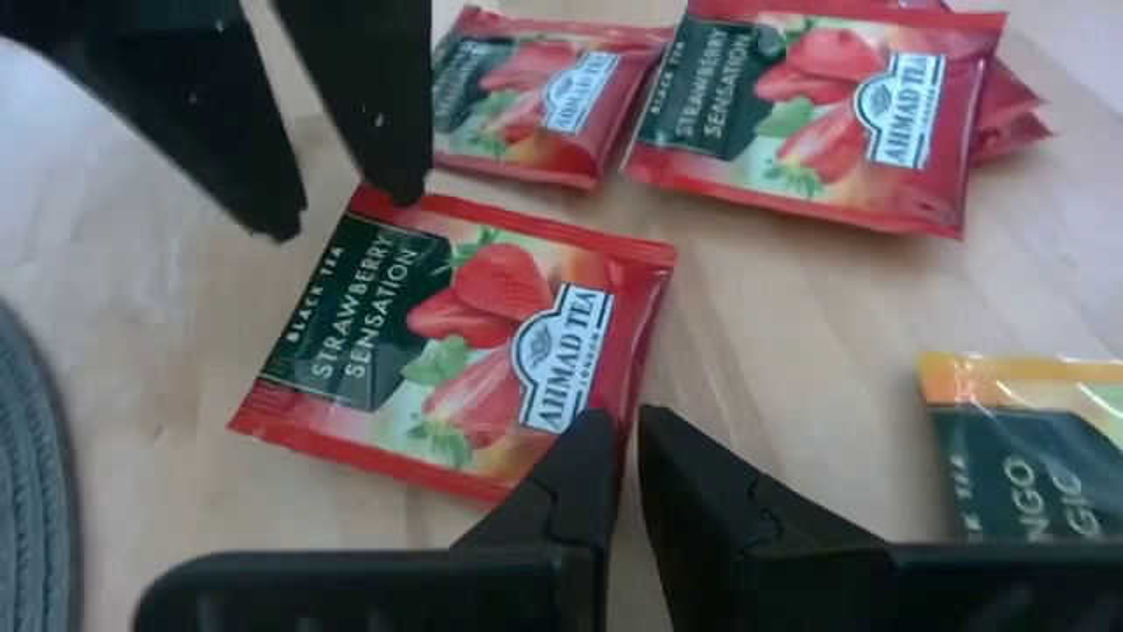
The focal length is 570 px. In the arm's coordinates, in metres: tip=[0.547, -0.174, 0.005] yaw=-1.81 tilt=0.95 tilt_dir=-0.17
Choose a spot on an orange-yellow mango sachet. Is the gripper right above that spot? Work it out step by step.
Orange-yellow mango sachet: pixel (1036, 438)
Spot straight below the gripper: (619, 429)
Offset right in the picture ~ 0.069 m
Offset up in the picture ~ -0.009 m
Picture right, in the arm's axes = (cos(yaw), sin(yaw)) = (cos(-1.81), sin(-1.81)) = (-0.237, -0.972)
Picture up, in the arm's axes = (-sin(yaw), cos(yaw)) = (0.972, -0.237)
Move = offset right * picture right + offset up * picture up = 0.069 * (-0.237, -0.972) + (-0.009) * (0.972, -0.237) = (-0.025, -0.065) m
Goal = tip + move = (0.547, -0.174) + (-0.025, -0.065) = (0.522, -0.239) m
Length of the move = sqrt((-0.025)**2 + (-0.065)**2) = 0.070 m
Lined up (within 0.02 m)? 0.070 >= 0.02, so no
